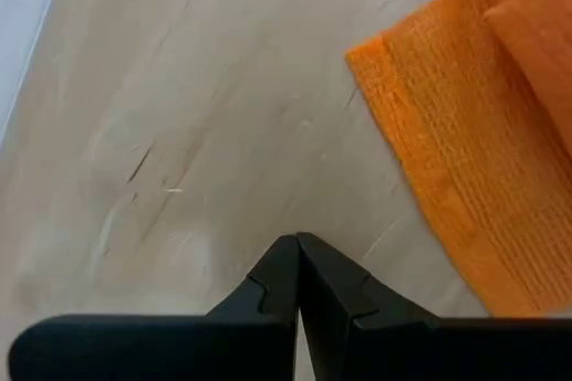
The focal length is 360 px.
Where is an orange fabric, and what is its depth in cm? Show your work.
Location: (521, 224)
Edge pixels: (415, 14), (561, 308)
Size in pixels = sqrt((561 - 415)**2 + (308 - 14)**2) = 328 px
Physical size ~ 9.6 cm
Depth = focal length * physical size / size in pixels = 360 * 9.6 / 328 = 10.5 cm
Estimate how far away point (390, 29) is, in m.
0.097
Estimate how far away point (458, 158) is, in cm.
10.1
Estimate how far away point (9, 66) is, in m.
0.099
